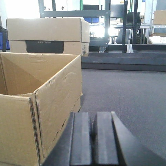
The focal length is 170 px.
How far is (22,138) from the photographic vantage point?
0.320m

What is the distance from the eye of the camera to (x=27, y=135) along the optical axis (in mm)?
314

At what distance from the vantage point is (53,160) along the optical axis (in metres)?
0.070

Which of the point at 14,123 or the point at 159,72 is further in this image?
the point at 159,72

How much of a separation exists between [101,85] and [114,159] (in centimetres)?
73.5

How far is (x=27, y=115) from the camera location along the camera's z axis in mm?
295

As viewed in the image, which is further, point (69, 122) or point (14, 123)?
point (14, 123)

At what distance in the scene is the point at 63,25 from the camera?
979 millimetres

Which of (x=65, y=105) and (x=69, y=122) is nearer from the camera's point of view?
(x=69, y=122)

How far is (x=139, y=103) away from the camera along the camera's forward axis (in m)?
0.639

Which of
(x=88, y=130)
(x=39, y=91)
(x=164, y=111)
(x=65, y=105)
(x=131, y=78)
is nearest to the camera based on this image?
(x=88, y=130)

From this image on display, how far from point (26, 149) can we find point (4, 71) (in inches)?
15.71

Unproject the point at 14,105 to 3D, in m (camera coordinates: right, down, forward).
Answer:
(-0.113, 0.038, 0.294)

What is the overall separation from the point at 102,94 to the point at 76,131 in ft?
2.088

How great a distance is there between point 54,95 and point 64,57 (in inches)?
9.50

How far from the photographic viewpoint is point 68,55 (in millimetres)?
574

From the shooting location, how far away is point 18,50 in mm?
1109

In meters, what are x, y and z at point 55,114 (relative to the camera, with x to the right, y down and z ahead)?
(-0.060, 0.067, 0.379)

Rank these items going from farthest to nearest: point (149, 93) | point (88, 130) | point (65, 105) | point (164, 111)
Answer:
1. point (149, 93)
2. point (164, 111)
3. point (65, 105)
4. point (88, 130)

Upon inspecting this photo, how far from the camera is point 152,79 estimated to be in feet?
2.748

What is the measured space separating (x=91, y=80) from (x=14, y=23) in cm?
59.6

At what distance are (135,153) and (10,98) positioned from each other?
0.262 meters

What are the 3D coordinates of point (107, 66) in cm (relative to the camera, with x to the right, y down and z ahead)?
(13.9, -9.5, 98.4)
